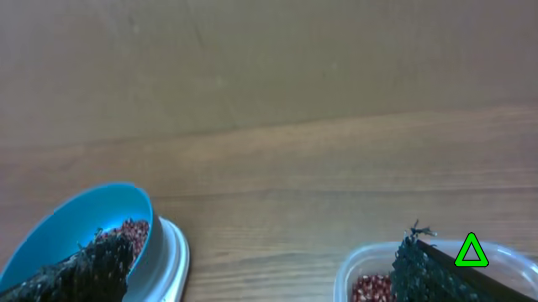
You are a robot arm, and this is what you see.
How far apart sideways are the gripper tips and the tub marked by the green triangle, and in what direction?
Right 0.173m
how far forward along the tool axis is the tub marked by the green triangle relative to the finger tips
0.103m
